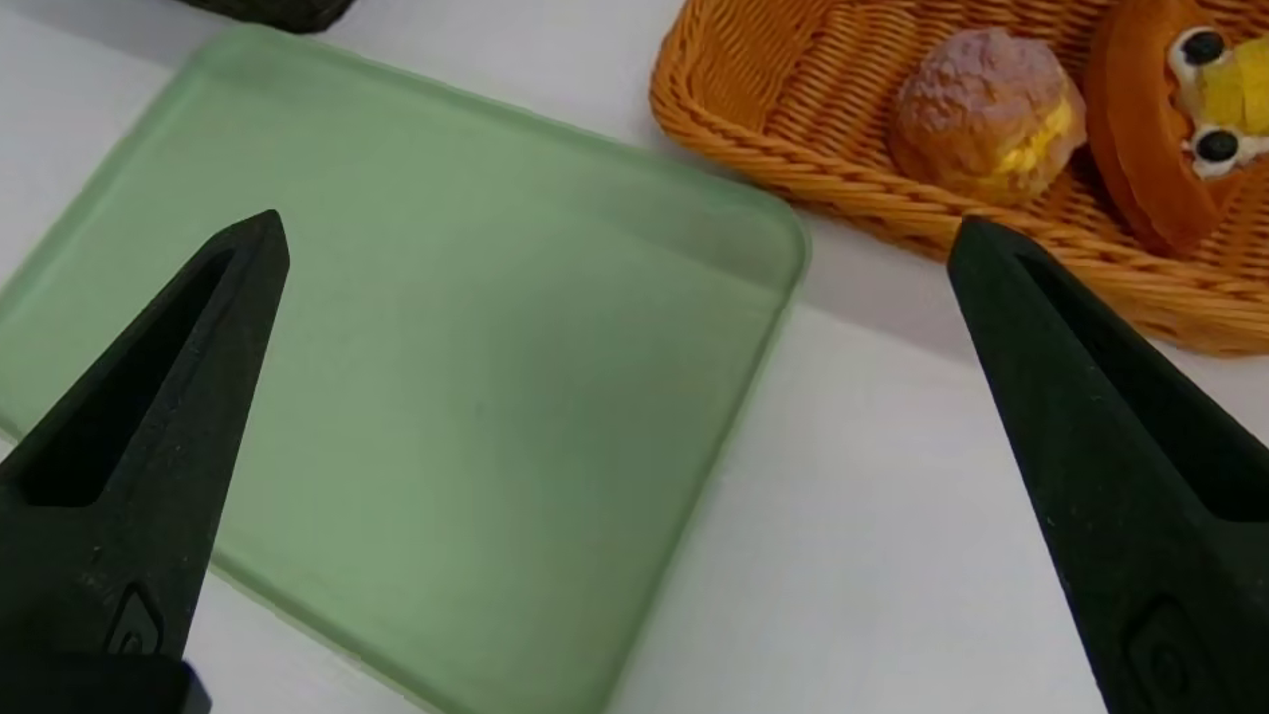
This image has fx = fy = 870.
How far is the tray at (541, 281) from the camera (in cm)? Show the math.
True size ≈ 27.3 cm
Edge pixels: (251, 593), (480, 98)
Size in pixels = √((480 - 251)² + (593 - 98)²) = 545 px
Distance from the camera = focal length × true size / size in pixels = 870 × 27.3 / 545 = 43.6 cm
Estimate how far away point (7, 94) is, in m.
0.56
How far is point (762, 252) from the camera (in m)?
0.41
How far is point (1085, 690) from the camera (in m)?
0.31
